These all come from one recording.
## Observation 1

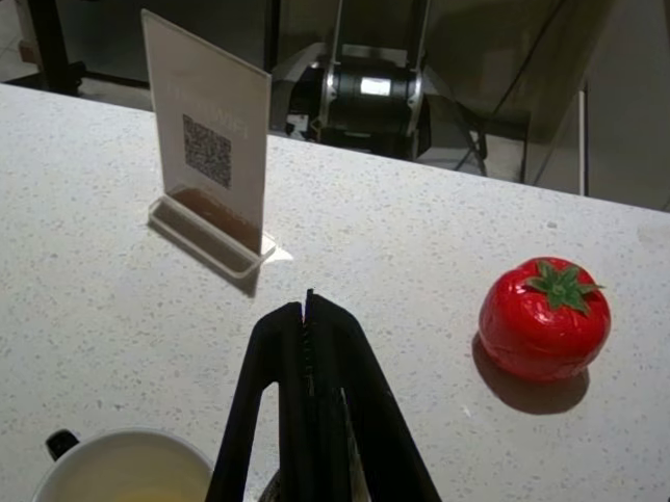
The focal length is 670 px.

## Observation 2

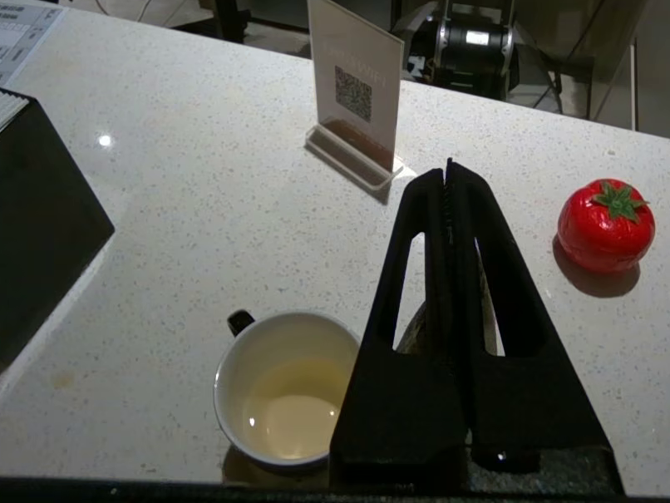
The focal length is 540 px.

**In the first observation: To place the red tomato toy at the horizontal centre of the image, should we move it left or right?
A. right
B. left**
B. left

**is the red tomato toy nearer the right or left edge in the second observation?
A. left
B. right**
B. right

